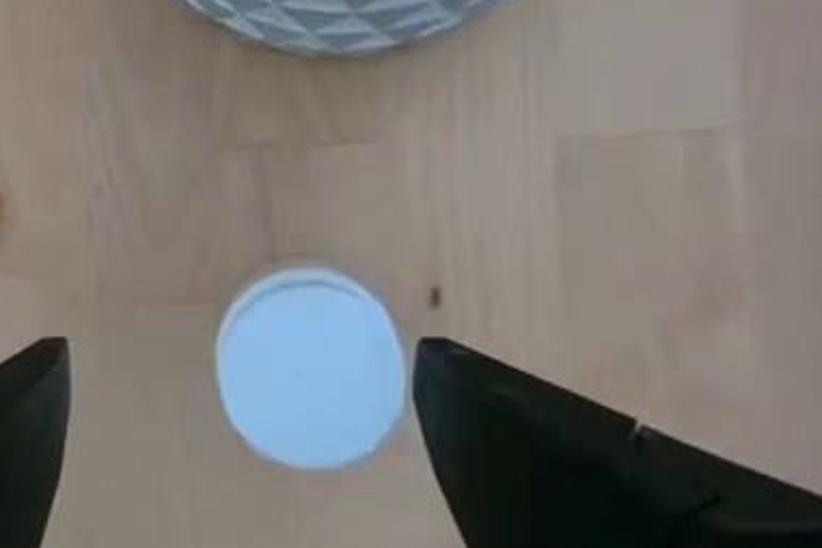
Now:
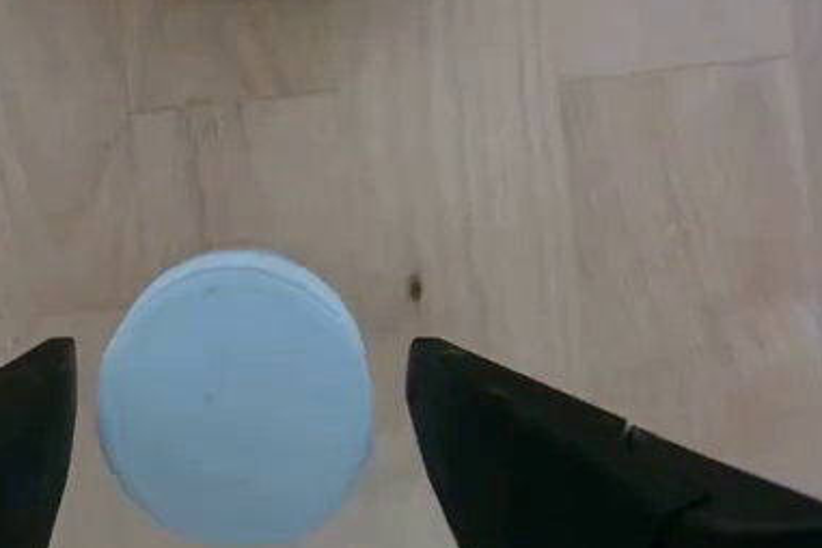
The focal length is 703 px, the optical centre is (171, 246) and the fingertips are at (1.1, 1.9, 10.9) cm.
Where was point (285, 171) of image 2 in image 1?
[338, 202]
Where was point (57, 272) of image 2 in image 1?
[153, 273]
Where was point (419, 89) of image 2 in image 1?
[446, 143]
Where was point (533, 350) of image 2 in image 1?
[528, 347]
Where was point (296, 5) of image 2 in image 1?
[353, 75]
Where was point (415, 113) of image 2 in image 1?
[442, 161]
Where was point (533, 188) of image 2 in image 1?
[532, 221]
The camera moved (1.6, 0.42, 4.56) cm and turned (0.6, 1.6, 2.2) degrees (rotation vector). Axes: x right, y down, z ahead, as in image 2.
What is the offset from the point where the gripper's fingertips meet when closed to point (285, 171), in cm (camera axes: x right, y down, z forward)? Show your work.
In image 1: (338, 202)
Lens distortion: small
Without the rotation = (338, 202) rotated by (-0.6, -1.6, -2.2) degrees = (316, 204)
Shift in y = 204 - 171 = 33 px
Pixels from centre = 204 - 246 = -42 px
Depth = (focal length * move down - pixels from centre * move ahead) / shift = (703 * 0.42 - (-42) * 4.56) / 33 = (295.26 - (-191.52)) / 33 = 486.78 / 33 = 14.8 cm
Right of the camera = (x - centre x) * depth / focal length = (285 - 171) * 14.8 / 703 = 2.4 cm
Down from the camera = (y - centre y) * depth / focal length = (171 - 246) * 14.8 / 703 = -1.6 cm
From the fingertips = (right, down, depth) - fingertips = (2.4, -1.6, 14.8) - (1.1, 1.9, 10.9) = (1.3, -3.5, 3.9) cm
Between the fingers? no
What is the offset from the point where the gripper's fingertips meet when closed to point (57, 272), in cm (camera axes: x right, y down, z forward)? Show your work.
In image 1: (153, 273)
Lens distortion: small
Without the rotation = (153, 273) rotated by (-0.6, -1.6, -2.2) degrees = (135, 281)
Shift in x = 135 - 57 = 78 px
Pixels from centre = 135 - 171 = -36 px
Depth = (focal length * move right - pixels from centre * move ahead) / shift = (703 * 1.6 - (-36) * 4.56) / 78 = (1124.8 - (-164.16)) / 78 = 1288.96 / 78 = 16.5 cm
Right of the camera = (x - centre x) * depth / focal length = (57 - 171) * 16.5 / 703 = -2.7 cm
Down from the camera = (y - centre y) * depth / focal length = (272 - 246) * 16.5 / 703 = 0.6 cm
From the fingertips = (right, down, depth) - fingertips = (-2.7, 0.6, 16.5) - (1.1, 1.9, 10.9) = (-3.8, -1.3, 5.6) cm
Between the fingers? no
